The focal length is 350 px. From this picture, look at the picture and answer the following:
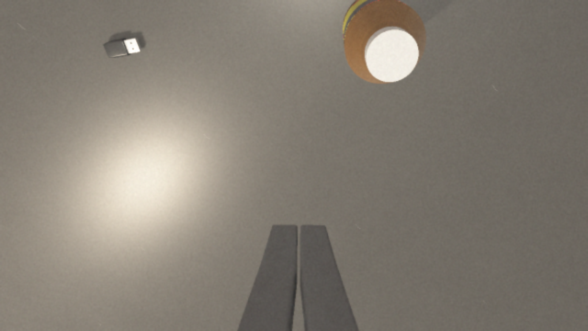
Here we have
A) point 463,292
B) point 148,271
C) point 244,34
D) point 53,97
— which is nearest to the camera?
point 244,34

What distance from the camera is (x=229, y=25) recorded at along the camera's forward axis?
1.070 feet

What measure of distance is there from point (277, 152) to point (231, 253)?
0.167m

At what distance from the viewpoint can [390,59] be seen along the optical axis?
20.9 centimetres

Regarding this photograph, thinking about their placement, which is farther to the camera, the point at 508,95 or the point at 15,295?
the point at 15,295

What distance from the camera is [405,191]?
0.393 m

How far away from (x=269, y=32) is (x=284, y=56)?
0.082 feet

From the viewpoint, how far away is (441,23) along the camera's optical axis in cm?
30.7

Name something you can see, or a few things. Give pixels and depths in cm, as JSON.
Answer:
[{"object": "plug", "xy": [121, 47], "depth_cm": 33.7}, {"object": "bottle", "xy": [383, 39], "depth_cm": 20.4}]

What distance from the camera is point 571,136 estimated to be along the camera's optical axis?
13.51 inches

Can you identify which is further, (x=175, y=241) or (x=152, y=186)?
(x=175, y=241)

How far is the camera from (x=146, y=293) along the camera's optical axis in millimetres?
526

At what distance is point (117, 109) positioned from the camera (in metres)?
0.381

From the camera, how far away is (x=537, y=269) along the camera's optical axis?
1.402 ft

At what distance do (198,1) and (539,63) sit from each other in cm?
31.0

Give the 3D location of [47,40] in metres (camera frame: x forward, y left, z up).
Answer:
(0.352, 0.246, 0.124)

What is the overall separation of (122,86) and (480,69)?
0.351 m

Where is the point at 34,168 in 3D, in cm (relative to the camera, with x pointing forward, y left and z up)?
(43.3, 31.8, -0.4)
